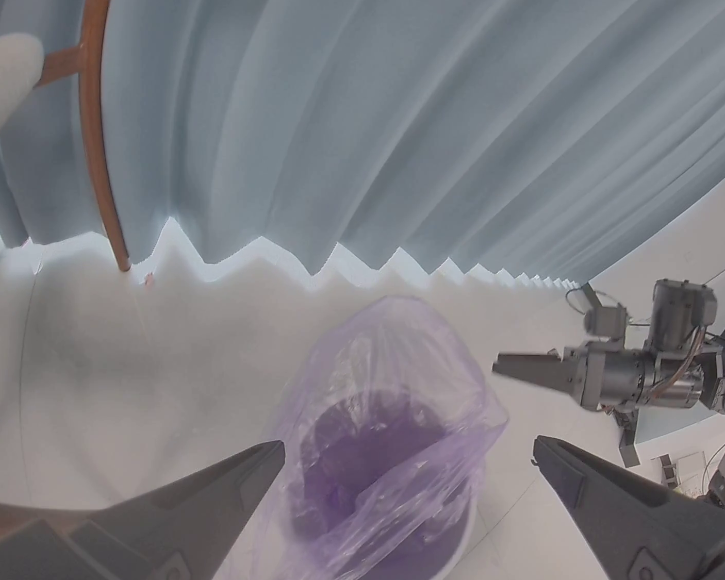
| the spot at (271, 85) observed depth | 29.4 cm |
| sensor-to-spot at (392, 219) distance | 59.2 cm |
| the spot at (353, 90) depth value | 34.8 cm |
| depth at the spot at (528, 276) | 126.4 cm |
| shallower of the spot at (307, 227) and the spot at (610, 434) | the spot at (307, 227) |
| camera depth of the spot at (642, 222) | 103.2 cm |
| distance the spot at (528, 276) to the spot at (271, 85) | 140.7 cm |
